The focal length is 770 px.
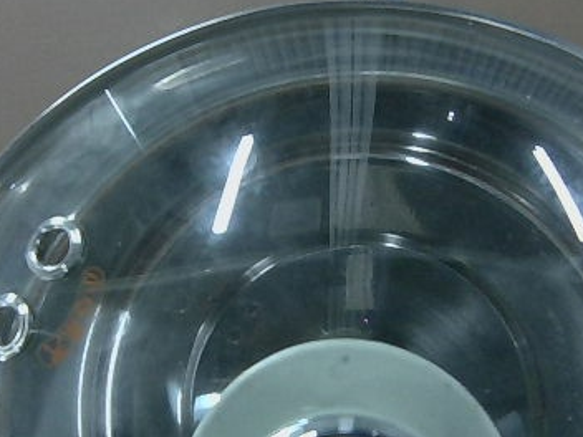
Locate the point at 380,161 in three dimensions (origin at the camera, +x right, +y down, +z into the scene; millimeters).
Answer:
(27, -17, 238)

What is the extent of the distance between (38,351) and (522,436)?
0.158 meters

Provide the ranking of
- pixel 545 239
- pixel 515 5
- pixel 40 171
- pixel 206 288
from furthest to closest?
pixel 515 5 → pixel 206 288 → pixel 545 239 → pixel 40 171

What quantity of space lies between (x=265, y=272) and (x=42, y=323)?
0.076 m

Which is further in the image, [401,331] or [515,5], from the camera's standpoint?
[515,5]

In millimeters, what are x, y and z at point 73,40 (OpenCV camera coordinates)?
(-99, -81, 354)

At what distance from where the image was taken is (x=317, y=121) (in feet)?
0.750

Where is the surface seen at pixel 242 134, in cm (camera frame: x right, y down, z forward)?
(-1.4, -2.5, 22.9)

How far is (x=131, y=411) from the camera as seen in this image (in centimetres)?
24.7

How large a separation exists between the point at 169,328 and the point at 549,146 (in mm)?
130

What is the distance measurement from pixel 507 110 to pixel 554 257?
0.167ft

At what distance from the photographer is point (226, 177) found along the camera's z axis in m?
0.237

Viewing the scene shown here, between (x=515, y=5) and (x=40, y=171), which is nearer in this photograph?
(x=40, y=171)

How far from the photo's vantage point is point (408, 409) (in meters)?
0.155

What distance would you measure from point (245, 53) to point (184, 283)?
79 millimetres

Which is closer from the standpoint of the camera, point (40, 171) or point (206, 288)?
point (40, 171)

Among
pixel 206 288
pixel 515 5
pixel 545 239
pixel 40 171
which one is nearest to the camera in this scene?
pixel 40 171

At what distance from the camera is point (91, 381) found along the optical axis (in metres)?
0.239

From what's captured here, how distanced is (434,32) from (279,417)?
0.110 m

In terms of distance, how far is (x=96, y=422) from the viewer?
0.240 metres

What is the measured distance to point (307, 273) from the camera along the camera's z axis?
26.2 centimetres

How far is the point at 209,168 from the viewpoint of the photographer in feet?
0.765

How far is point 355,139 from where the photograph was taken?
233 mm
